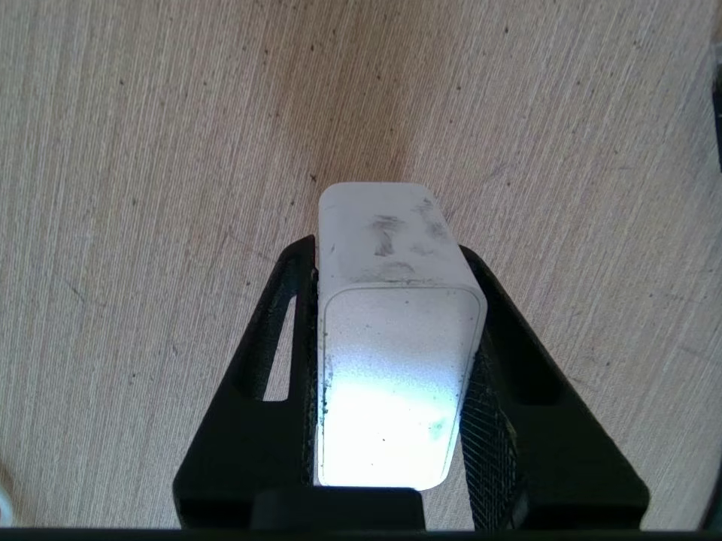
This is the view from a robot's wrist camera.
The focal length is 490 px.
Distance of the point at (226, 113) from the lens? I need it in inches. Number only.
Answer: 5.3
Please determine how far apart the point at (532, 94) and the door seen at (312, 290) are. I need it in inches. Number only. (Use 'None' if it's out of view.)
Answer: None
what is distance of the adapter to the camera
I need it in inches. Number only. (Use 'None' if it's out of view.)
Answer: 3.7
